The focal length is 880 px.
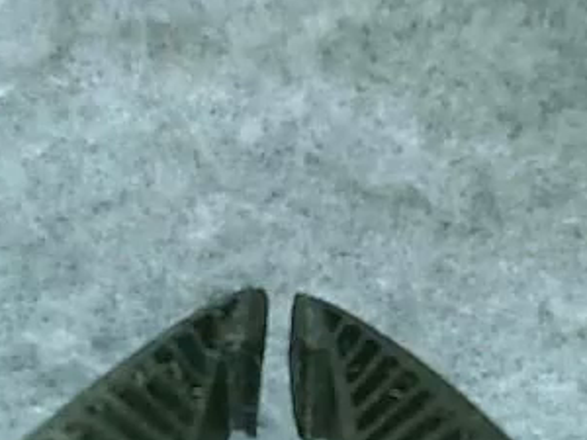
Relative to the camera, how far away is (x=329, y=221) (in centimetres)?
13.9

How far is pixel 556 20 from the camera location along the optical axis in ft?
0.453

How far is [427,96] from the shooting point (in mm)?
139

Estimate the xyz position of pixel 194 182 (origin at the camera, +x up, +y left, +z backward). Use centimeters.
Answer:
(0.6, 1.6, -14.2)

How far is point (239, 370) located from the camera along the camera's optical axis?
0.367 ft

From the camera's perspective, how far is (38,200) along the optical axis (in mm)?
144

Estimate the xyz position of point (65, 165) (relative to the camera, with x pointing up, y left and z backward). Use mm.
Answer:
(9, 36, -144)

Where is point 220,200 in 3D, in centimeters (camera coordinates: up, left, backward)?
(0.3, 1.2, -14.1)

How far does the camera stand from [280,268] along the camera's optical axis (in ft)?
0.458

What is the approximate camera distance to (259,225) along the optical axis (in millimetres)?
140

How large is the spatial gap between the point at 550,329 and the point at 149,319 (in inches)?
2.45

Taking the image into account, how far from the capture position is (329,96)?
5.53 inches

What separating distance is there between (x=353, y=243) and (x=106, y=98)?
0.046 m

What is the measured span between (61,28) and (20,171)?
0.024 m

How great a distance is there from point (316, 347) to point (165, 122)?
49mm

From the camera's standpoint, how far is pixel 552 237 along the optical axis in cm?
13.6

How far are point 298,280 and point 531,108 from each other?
0.151 feet
